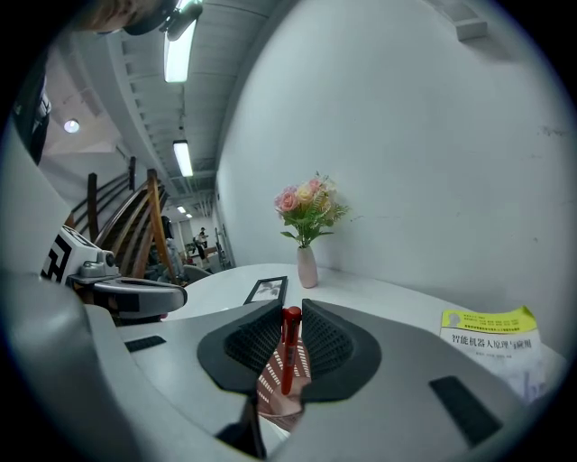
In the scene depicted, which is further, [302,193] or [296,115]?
[296,115]

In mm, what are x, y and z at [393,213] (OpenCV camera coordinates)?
(248, -47, 280)

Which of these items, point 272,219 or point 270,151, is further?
point 272,219

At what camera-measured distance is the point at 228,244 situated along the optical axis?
3.231 meters

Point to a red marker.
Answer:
(288, 347)

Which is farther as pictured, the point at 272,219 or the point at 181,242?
the point at 181,242

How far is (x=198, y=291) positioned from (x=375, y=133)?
86.8 centimetres

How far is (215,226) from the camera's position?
393.4 cm

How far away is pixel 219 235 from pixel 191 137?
274.8 centimetres

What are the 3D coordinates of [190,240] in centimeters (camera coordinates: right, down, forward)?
(-309.4, 23.0, 371.3)

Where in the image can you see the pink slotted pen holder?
(278, 391)

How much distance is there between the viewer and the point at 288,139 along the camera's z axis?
53.0 centimetres

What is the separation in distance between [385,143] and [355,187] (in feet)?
0.445

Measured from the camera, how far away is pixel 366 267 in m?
0.370

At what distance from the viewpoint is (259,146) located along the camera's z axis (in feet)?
2.545

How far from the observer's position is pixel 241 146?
1.066 meters

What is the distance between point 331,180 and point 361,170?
0.342ft

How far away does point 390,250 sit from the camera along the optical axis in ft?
0.987

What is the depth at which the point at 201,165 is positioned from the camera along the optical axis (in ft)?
8.649
